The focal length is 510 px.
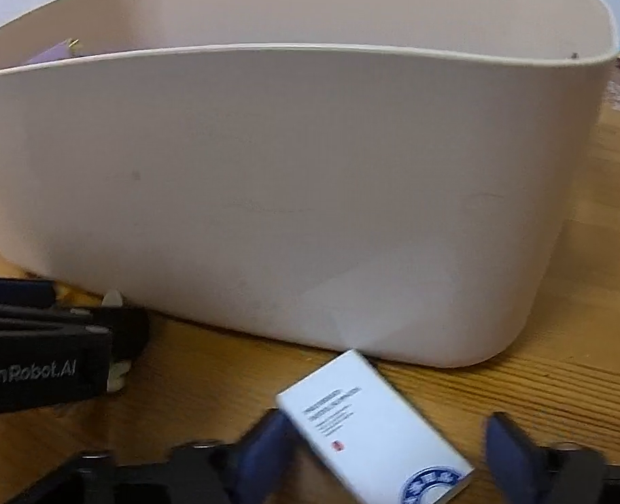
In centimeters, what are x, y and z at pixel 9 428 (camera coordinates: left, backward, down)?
(12.8, -17.4, 6.7)

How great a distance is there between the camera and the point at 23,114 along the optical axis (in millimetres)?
139

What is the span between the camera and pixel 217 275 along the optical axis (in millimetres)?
163

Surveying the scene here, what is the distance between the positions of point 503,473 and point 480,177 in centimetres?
6.9

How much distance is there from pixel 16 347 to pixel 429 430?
0.394 feet

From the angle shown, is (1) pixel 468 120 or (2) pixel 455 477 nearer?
(1) pixel 468 120

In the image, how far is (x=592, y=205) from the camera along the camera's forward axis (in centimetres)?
25.0

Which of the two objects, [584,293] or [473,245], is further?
[584,293]

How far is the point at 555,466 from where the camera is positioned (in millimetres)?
85

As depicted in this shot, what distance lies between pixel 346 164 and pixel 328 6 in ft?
0.69

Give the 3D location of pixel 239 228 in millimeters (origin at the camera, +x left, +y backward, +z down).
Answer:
(20, -143, -7)

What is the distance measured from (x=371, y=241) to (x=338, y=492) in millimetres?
79

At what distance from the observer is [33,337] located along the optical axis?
0.379 feet

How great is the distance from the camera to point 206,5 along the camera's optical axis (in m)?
0.31

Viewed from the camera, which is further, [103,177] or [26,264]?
[26,264]

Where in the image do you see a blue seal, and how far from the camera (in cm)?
(418, 485), 13.3 cm

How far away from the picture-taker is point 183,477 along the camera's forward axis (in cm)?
8.3

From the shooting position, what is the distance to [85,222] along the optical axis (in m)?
0.17
